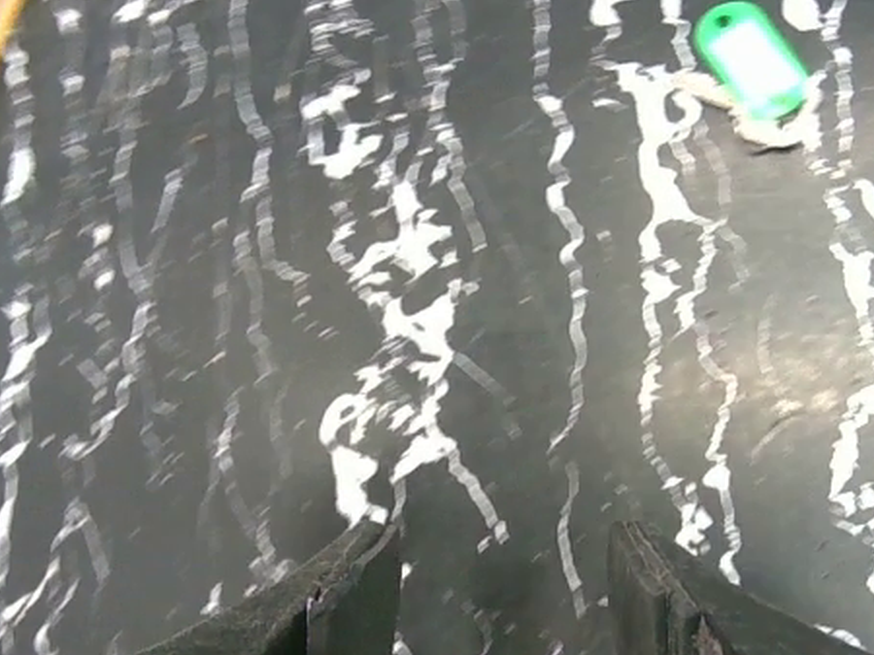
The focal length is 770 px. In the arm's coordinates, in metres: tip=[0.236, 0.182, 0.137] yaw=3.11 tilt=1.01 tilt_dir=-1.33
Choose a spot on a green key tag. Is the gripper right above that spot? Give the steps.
Green key tag: at (740, 43)
Spot straight below the gripper: (628, 510)
Gap right in the image ~ 0.042 m
Gap up in the image ~ 0.160 m
Image right, in the arm's axes = (cos(yaw), sin(yaw)) = (cos(3.11), sin(3.11)) = (-1.000, 0.032)
Image up, in the arm's axes = (-sin(yaw), cos(yaw)) = (-0.032, -1.000)
Move = gap right * image right + gap up * image up = 0.042 * (-1.000, 0.032) + 0.160 * (-0.032, -1.000) = (-0.047, -0.159) m
Goal = tip + move = (0.236, 0.182) + (-0.047, -0.159) = (0.189, 0.023) m
Length of the move = sqrt((-0.047)**2 + (-0.159)**2) = 0.166 m
Lined up (within 0.02 m)? 0.166 >= 0.02, so no
